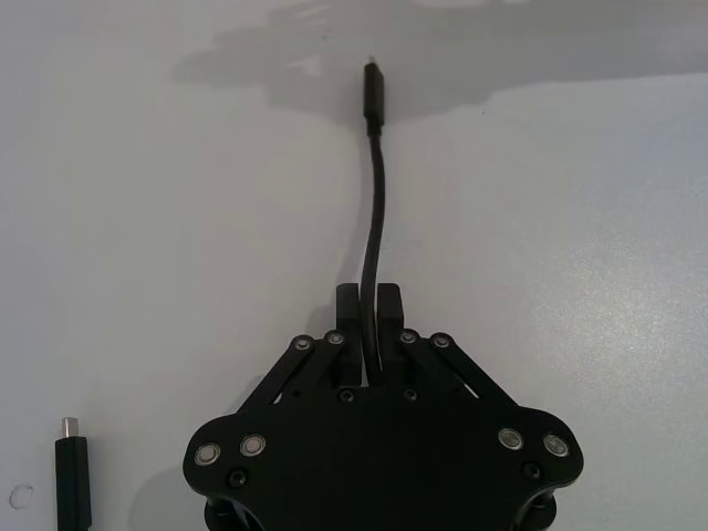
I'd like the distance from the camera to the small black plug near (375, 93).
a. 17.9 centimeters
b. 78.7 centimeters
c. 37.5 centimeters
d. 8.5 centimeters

a

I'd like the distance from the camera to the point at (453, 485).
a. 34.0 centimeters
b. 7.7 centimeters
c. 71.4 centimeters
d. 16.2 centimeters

b

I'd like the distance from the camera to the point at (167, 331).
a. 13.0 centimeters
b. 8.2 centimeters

a

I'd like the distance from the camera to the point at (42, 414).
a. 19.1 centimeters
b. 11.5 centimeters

b

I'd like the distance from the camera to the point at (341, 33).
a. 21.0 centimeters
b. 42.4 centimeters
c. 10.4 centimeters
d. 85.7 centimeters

a

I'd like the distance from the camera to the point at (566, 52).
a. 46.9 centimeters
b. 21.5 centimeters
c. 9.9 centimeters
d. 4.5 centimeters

b

